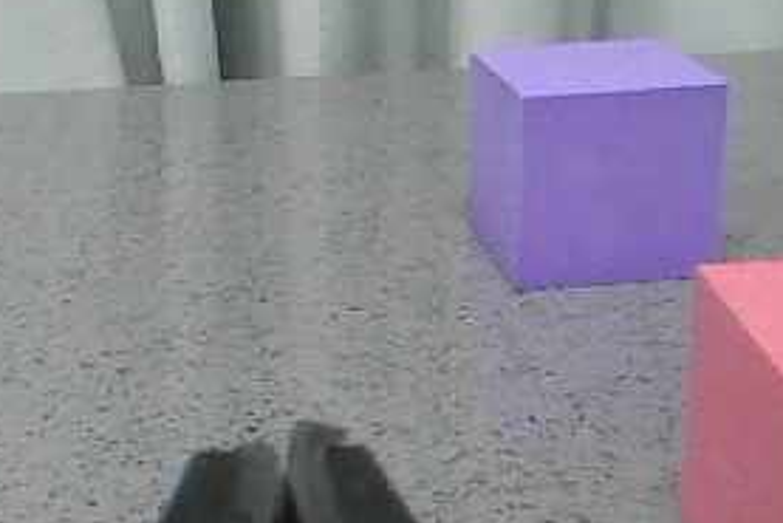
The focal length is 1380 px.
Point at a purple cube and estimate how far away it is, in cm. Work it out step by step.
Location: (597, 139)
Endpoints: (473, 163), (722, 163)
Apparent size = 722 - 473 = 249 px
Physical size ≈ 7.6 cm
Distance = focal length · physical size / apparent size = 1380 · 7.6 / 249 = 42.1 cm
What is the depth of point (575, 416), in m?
0.34
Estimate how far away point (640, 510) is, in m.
0.30
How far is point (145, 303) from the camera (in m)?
0.41
